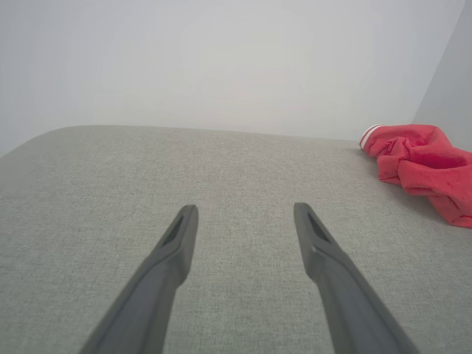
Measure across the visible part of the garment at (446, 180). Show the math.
Actual size ≈ 7.2 cm
Endpoints: (432, 203), (465, 151)
Size in the image = sqrt((465 - 432)^2 + (203 - 151)^2) = 62 px
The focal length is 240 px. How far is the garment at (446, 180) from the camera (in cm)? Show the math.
Depth = focal length * actual size / size in the image = 240 * 7.2 / 62 = 27.9 cm
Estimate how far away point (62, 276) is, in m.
0.201
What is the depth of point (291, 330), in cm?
18.7
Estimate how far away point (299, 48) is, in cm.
60.8
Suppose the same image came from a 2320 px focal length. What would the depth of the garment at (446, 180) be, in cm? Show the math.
Depth = focal length * actual size / size in the image = 2320 * 7.2 / 62 = 269.4 cm
